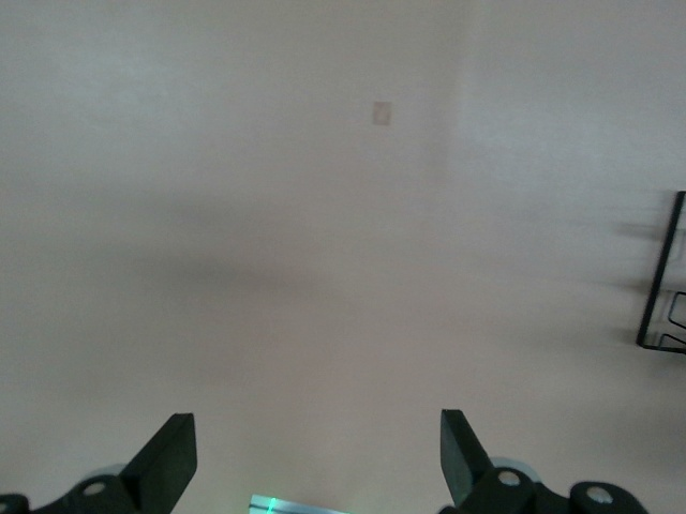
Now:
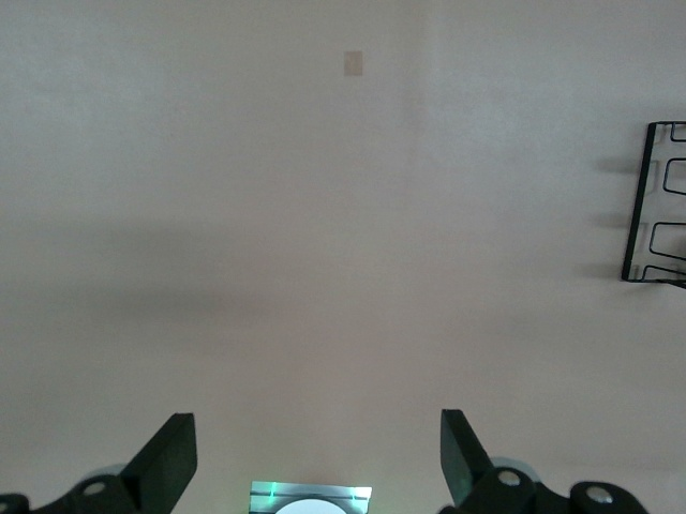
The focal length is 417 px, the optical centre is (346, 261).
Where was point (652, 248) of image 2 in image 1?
[671, 318]
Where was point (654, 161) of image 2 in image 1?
[680, 229]
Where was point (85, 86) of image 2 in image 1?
[134, 118]
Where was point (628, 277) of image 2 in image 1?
[644, 343]
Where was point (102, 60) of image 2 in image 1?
[152, 96]
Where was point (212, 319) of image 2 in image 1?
[229, 339]
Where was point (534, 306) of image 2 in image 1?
[542, 361]
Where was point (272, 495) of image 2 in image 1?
[270, 510]
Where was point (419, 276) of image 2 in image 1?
[429, 320]
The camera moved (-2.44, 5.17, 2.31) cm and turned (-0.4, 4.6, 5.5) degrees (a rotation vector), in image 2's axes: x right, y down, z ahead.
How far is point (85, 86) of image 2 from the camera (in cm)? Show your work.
Match in image 1: (134, 118)
Lens distortion: small
Corrected for the turn = (134, 118) rotated by (0.4, -4.6, -5.5) degrees = (76, 132)
Parallax in y = 132 - 86 = 46 px
Pixels from centre = 132 - 261 = -129 px
Depth = (focal length * move down - pixels from centre * move ahead) / parallax = (417 * 5.17 - (-129) * 2.31) / 46 = (2155.89 - (-297.99)) / 46 = 2453.88 / 46 = 53.3 cm
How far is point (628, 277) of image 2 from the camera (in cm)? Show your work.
Match in image 1: (644, 343)
Lens distortion: small
Corrected for the turn = (644, 343) rotated by (0.4, -4.6, -5.5) degrees = (602, 310)
Parallax in y = 310 - 277 = 33 px
Pixels from centre = 310 - 261 = 49 px
Depth = (focal length * move down - pixels from centre * move ahead) / parallax = (417 * 5.17 - 49 * 2.31) / 33 = (2155.89 - 113.19) / 33 = 2042.7 / 33 = 61.9 cm
